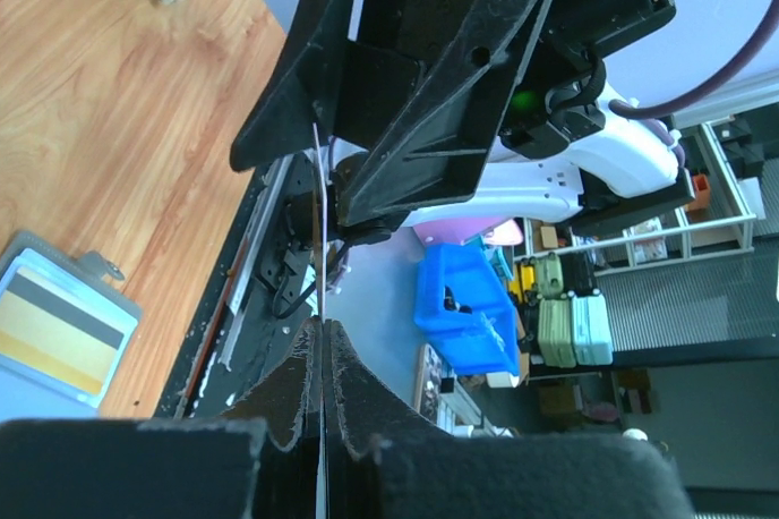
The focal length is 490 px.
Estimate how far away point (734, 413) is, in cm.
402.8
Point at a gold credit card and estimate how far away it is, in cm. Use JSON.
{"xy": [43, 331], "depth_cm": 30.8}
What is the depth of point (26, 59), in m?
0.344
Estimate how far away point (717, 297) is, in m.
4.022
